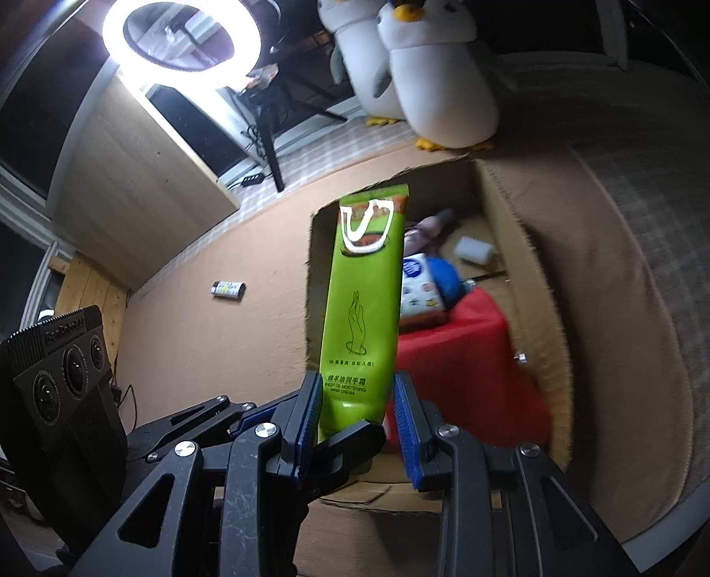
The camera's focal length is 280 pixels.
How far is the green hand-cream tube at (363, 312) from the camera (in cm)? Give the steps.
Actual span ≈ 3.8 cm
Edges: (325, 309), (399, 316)
Span in the image = √((399 − 325)² + (316 − 309)²) = 74 px
Distance = focal length × actual span ÷ span in the image = 280 × 3.8 ÷ 74 = 14.4 cm
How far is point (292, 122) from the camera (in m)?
0.47
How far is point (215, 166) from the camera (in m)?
0.54
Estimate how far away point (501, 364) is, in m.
0.15
